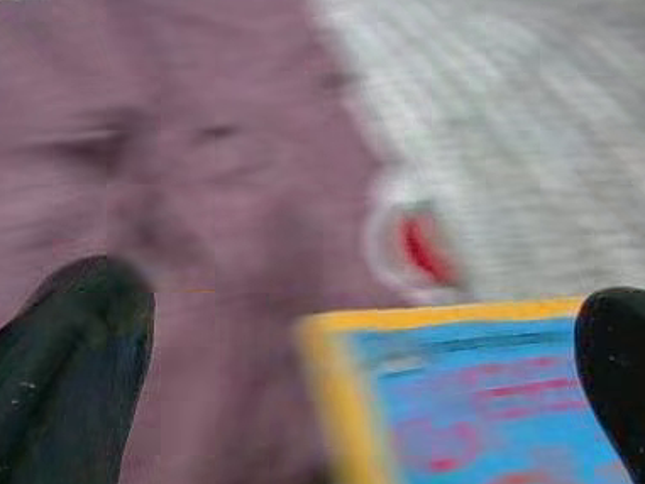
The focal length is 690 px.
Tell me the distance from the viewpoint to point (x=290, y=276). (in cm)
26 centimetres from the camera.
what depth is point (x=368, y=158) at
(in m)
0.39 metres from the camera.
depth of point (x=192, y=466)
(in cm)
The camera is 20 centimetres from point (x=192, y=466).
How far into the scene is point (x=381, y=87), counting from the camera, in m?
The camera is 0.52 metres from point (x=381, y=87).
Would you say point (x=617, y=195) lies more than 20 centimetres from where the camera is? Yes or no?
yes
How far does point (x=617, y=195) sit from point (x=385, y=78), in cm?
Just about 19 centimetres.
